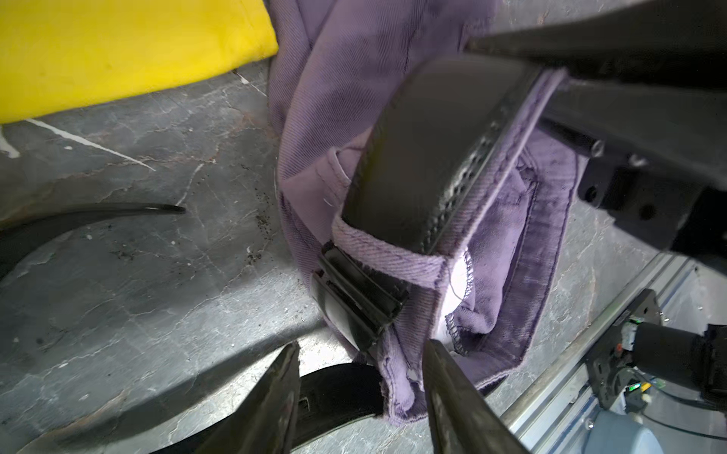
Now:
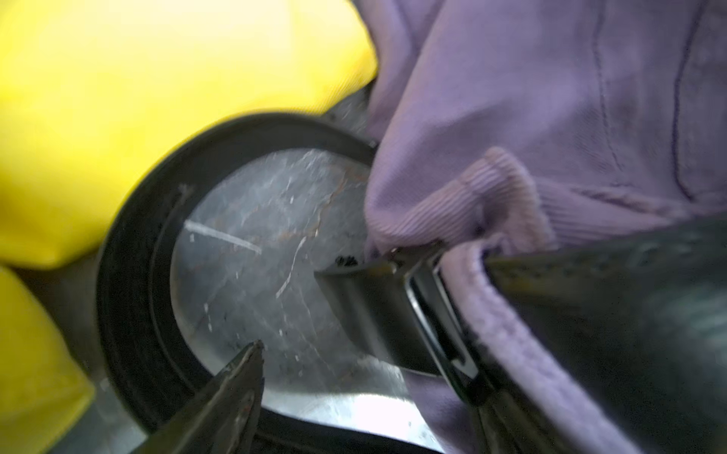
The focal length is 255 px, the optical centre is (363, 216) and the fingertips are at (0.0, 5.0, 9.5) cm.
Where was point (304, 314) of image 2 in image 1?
[198, 227]
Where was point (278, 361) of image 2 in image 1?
[168, 266]
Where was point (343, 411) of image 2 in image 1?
[233, 305]
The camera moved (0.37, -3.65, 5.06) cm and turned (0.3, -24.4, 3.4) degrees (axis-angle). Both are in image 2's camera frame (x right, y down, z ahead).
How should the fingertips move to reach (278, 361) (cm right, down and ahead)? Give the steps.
In image 1: (168, 266)
Lens distortion: small
Corrected for the turn = (168, 266) rotated by (-0.3, 24.4, -3.4) degrees = (306, 265)
Disparity in y = 265 − 361 = -96 px
Pixels from centre = 265 − 216 = 49 px
Depth = (focal length × move down − pixels from centre × move ahead) / disparity = (255 × (-3.65) − 49 × 5.06) / (-96) = (-930.75 − 247.94) / (-96) = -1178.69 / (-96) = 12.3 cm
Right of the camera ≈ -4.1 cm
Down from the camera ≈ 6.6 cm
Offset = (right, down, depth) − fingertips = (-4.1, 6.6, 12.3) − (0.0, 5.0, 9.5) = (-4.1, 1.6, 2.8) cm
Would closing now pinch that exact spot? no
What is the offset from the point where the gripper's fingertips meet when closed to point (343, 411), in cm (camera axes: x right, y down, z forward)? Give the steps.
In image 1: (233, 305)
Lens distortion: small
Corrected for the turn = (233, 305) rotated by (-0.3, 24.4, -3.4) degrees = (356, 301)
Disparity in y = 301 − 411 = -110 px
Pixels from centre = 301 − 216 = 85 px
Depth = (focal length × move down − pixels from centre × move ahead) / disparity = (255 × (-3.65) − 85 × 5.06) / (-110) = (-930.75 − 430.1) / (-110) = -1360.85 / (-110) = 12.4 cm
Right of the camera ≈ -0.9 cm
Down from the camera ≈ 8.9 cm
Offset = (right, down, depth) − fingertips = (-0.9, 8.9, 12.4) − (0.0, 5.0, 9.5) = (-0.9, 3.9, 2.9) cm
Would closing now pinch that exact spot? no
